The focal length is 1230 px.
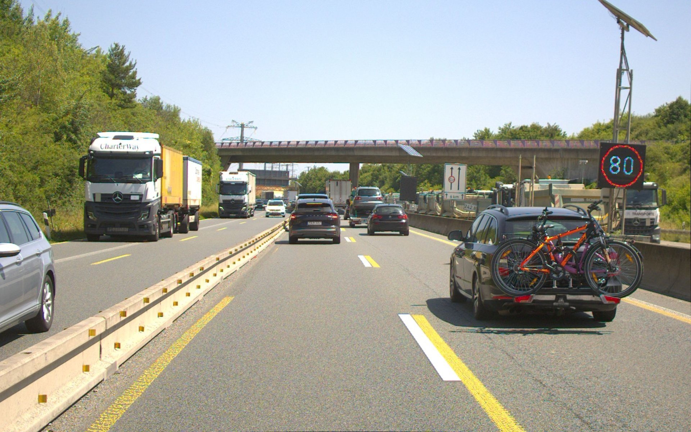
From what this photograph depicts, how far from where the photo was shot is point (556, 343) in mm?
13140

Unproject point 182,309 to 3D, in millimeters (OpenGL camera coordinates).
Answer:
(-1985, -1201, -15245)

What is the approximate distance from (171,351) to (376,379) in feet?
8.69

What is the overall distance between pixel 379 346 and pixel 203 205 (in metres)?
44.6

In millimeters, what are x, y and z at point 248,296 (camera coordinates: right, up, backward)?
(-1462, -1299, -18940)

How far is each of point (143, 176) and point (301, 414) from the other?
36.5m

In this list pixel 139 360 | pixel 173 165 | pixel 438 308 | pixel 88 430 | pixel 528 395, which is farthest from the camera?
pixel 173 165

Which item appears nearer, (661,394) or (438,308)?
(661,394)

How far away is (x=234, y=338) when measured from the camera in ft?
43.8

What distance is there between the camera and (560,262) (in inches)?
536

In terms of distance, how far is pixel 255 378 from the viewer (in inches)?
412

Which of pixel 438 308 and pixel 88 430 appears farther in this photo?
pixel 438 308

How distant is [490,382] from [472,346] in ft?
7.90

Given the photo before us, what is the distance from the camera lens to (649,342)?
43.2ft

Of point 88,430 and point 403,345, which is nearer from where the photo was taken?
point 88,430

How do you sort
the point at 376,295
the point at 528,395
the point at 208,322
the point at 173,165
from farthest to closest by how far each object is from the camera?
the point at 173,165 → the point at 376,295 → the point at 208,322 → the point at 528,395

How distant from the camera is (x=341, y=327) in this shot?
14699 mm

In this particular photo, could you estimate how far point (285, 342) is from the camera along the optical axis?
42.8ft

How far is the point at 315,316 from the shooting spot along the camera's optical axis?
1590 centimetres

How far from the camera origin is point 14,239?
44.5 ft

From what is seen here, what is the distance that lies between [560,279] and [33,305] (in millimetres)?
5686

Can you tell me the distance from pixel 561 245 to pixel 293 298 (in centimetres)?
614

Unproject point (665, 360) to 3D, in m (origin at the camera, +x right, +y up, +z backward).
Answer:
(3.09, -1.42, -11.81)
